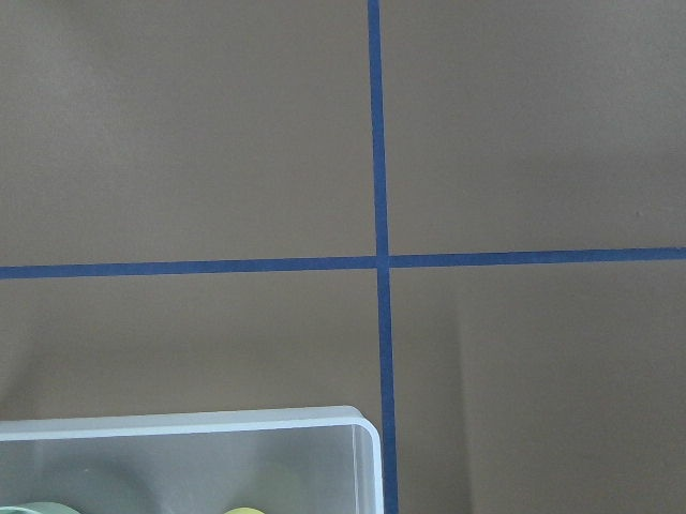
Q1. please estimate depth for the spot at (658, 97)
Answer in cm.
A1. 41.1

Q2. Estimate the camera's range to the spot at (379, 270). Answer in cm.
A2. 39.9

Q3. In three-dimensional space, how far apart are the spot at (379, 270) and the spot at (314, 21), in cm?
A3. 22.1

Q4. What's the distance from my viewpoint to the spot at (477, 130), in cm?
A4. 41.1

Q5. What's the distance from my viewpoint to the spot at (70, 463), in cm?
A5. 38.4

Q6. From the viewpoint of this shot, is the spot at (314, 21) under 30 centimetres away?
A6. no

